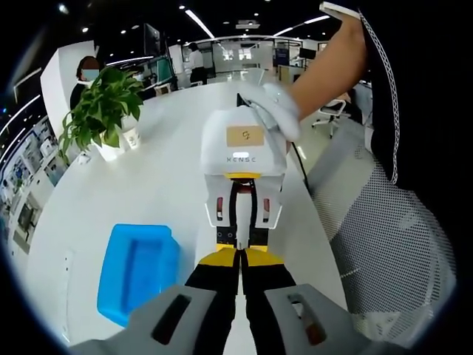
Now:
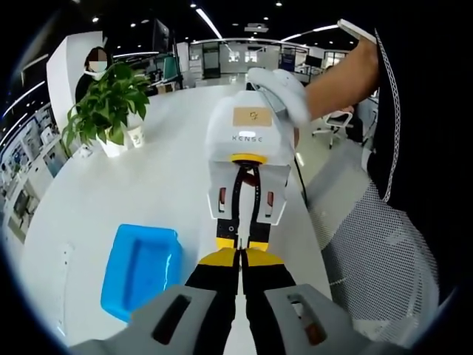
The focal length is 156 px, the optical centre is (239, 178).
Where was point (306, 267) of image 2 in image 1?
[313, 259]
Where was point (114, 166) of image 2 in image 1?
[112, 169]
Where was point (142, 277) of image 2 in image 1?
[139, 279]
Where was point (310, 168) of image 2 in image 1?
[311, 159]
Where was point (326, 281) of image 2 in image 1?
[336, 273]
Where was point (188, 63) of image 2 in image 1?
[183, 65]
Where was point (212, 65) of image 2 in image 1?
[206, 65]
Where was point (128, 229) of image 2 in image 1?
[123, 229]
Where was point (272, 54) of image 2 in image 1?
[266, 49]
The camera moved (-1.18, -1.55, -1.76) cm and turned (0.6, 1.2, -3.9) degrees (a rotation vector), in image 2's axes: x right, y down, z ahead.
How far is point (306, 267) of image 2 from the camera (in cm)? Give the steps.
In image 1: (313, 259)
Lens distortion: too large to triangulate
Depth ≈ 21.4 cm
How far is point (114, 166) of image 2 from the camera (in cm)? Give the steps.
In image 1: (112, 169)
Lens distortion: too large to triangulate
Depth ≈ 42.6 cm
